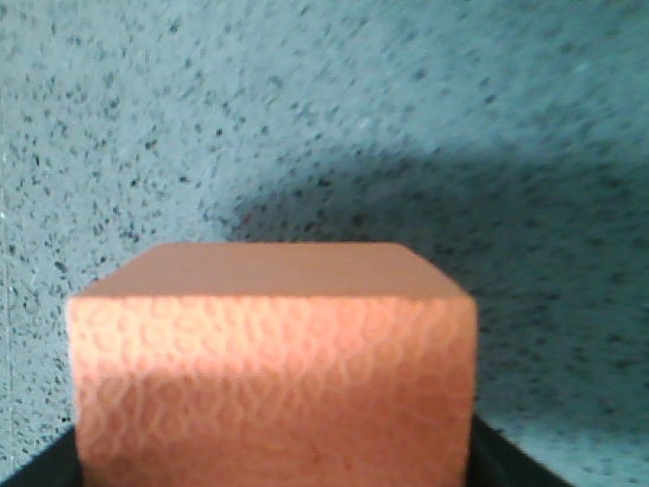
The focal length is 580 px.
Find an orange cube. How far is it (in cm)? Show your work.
Location: (272, 392)
Edge pixels: (76, 406), (472, 406)
Apparent size = 472 − 76 = 396 px
Actual size ≈ 5.8 cm
Depth = focal length × actual size ÷ apparent size = 580 × 5.8 ÷ 396 = 8.5 cm
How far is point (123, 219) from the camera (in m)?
0.176
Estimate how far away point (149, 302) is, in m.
0.086
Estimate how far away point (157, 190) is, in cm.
17.3
